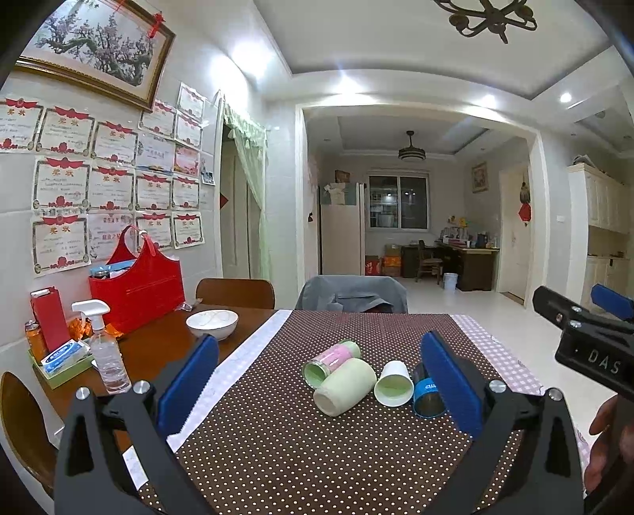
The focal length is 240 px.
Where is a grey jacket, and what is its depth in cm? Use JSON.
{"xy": [353, 295], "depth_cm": 111.9}
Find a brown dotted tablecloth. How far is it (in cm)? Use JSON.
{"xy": [277, 448], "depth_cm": 29.2}
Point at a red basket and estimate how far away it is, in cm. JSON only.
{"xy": [137, 285], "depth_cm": 69.2}
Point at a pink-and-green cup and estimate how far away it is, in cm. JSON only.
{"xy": [332, 361], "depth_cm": 45.5}
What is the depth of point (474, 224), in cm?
413.6
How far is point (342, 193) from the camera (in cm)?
386.4
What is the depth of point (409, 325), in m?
0.751
